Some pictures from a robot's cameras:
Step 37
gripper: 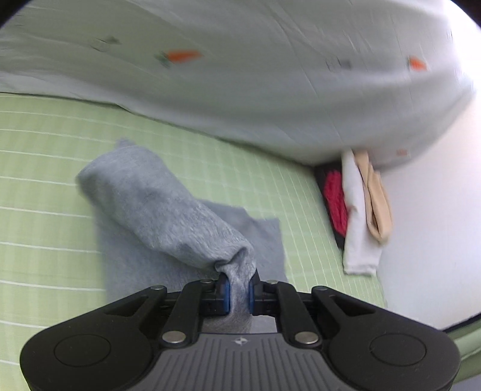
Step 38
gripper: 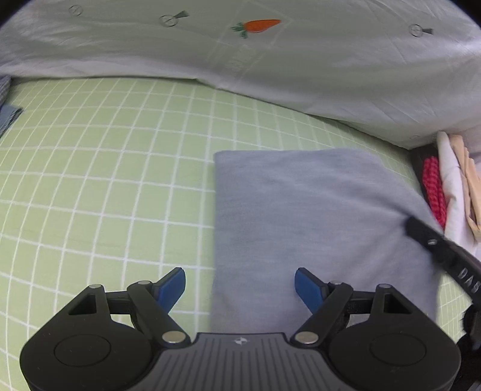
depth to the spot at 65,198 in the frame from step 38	21.4 centimetres.
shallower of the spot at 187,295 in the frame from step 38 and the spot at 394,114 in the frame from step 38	The spot at 187,295 in the frame from step 38.
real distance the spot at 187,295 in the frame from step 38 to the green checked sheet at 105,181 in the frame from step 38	16.8 centimetres.
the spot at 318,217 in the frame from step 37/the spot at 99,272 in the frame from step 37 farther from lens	The spot at 318,217 in the frame from step 37.
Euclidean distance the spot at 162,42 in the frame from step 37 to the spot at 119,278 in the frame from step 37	34.0 centimetres.
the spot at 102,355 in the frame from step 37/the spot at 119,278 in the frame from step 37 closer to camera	The spot at 102,355 in the frame from step 37.
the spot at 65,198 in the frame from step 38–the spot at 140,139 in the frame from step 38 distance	13.1 centimetres.
